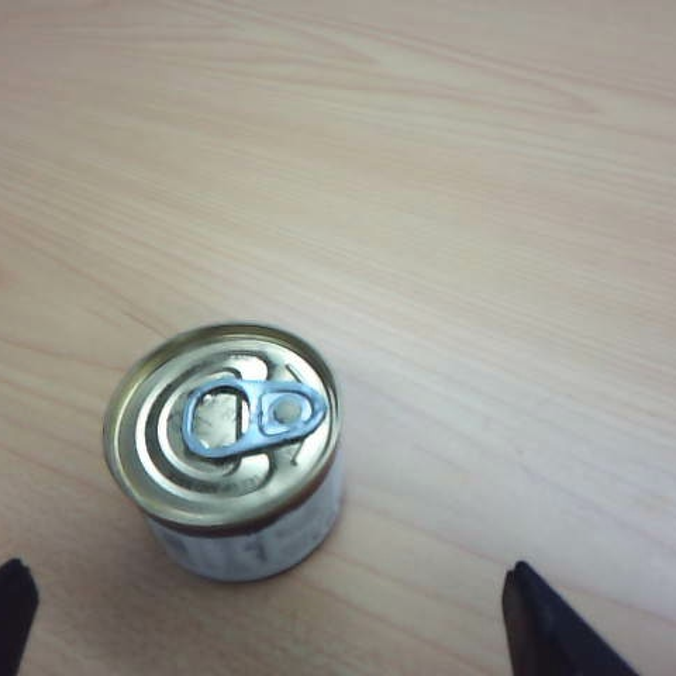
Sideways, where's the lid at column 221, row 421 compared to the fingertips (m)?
0.017 m to the left, more or less.
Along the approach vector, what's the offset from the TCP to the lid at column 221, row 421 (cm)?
About 5.2 cm.
